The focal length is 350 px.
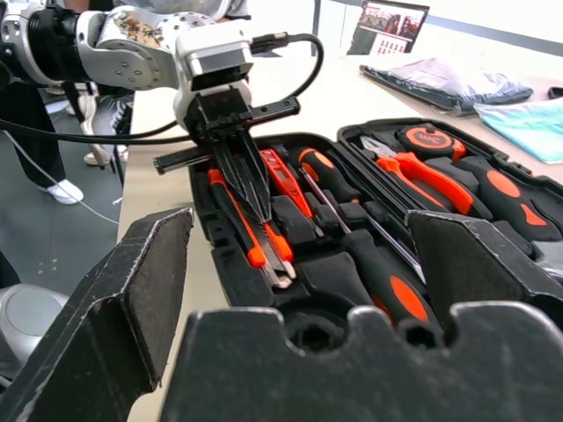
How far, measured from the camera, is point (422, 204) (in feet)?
0.874

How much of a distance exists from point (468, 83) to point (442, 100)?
88 millimetres

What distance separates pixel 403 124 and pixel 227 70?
247mm

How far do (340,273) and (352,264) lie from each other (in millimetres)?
12

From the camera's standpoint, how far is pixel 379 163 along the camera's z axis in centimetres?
32.5

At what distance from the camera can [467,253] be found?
72 millimetres

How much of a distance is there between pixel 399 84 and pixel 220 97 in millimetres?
402

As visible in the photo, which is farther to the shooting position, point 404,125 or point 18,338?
point 404,125

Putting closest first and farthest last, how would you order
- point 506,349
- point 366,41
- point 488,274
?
point 506,349
point 488,274
point 366,41

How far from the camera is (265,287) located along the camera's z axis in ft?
0.687

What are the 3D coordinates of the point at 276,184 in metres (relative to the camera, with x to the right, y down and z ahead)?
(-0.001, -0.020, 0.288)

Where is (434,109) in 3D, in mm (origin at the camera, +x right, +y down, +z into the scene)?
(232, -147, 512)

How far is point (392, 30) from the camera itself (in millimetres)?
924

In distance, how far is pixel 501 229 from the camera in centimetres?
25.1

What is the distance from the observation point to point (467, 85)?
1.766 ft

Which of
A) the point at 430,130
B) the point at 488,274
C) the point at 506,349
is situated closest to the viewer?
the point at 506,349

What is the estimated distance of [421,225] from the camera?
9.3 centimetres

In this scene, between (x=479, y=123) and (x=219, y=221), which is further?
(x=479, y=123)

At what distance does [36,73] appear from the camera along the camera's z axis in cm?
29.8

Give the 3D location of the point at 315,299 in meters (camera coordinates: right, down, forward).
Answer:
(0.022, 0.054, 0.206)

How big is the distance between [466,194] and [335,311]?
0.523 feet

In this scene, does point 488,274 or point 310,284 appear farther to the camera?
point 310,284

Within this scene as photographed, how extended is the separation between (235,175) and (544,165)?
364 mm
